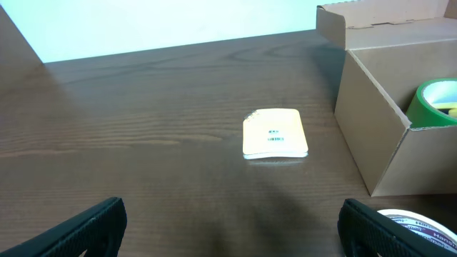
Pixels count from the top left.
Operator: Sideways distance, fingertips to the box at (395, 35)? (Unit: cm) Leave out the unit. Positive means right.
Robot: 21.7
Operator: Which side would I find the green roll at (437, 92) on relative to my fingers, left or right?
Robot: right
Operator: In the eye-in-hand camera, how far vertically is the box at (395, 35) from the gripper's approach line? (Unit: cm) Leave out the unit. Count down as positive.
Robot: -5.0
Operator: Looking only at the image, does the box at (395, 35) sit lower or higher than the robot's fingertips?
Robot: higher
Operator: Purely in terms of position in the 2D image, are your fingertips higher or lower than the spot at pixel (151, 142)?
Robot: lower
